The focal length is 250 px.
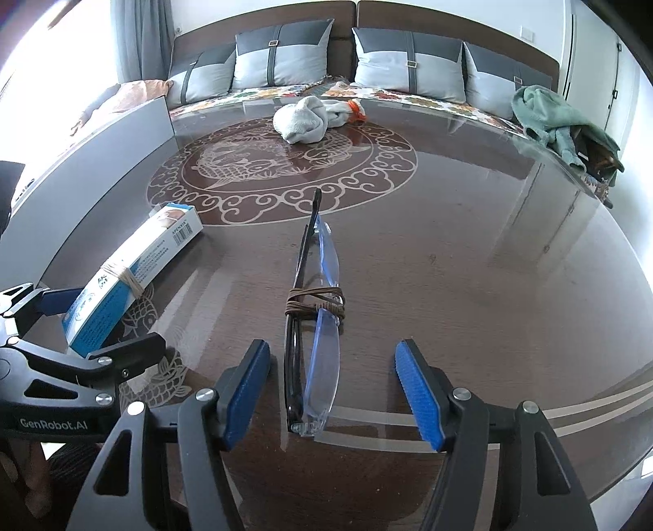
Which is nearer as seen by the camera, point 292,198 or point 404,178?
point 292,198

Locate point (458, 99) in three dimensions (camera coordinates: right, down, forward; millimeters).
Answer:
(630, -893, 882)

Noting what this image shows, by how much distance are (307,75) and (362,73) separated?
28.6 centimetres

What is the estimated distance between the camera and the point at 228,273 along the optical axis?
0.528ft

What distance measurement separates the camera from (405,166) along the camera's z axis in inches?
9.97

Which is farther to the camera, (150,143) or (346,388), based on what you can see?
(150,143)

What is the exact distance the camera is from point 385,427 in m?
0.103

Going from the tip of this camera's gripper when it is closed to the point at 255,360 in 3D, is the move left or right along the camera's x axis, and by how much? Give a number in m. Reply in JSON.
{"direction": "left", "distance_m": 0.033}

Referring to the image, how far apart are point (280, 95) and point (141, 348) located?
109.0cm

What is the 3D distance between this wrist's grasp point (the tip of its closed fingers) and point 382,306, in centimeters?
3.9

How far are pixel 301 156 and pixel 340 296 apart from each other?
20.2cm

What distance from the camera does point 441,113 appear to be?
1.467 feet

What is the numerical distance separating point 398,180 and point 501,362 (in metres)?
0.190

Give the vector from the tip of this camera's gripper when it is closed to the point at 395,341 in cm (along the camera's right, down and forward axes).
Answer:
(3.4, -0.3, 0.1)

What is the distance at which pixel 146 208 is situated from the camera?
22.0 centimetres

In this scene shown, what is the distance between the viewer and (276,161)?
260 mm

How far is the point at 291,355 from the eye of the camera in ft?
0.407

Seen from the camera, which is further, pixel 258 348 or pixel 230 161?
pixel 230 161

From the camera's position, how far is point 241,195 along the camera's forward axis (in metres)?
0.219

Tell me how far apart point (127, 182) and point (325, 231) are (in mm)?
354

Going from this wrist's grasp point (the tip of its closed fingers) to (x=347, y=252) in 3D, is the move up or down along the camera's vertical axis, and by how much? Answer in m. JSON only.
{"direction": "up", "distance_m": 0.056}

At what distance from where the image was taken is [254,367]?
0.309ft

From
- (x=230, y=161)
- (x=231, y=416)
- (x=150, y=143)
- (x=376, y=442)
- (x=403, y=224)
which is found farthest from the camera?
(x=150, y=143)

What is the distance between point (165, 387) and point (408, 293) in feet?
0.513

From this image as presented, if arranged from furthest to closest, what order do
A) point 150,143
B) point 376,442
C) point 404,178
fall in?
point 150,143
point 404,178
point 376,442

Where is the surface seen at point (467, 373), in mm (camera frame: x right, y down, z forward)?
(75, 51, 116)

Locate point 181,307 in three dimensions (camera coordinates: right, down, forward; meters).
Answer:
(-0.099, 0.018, 0.144)
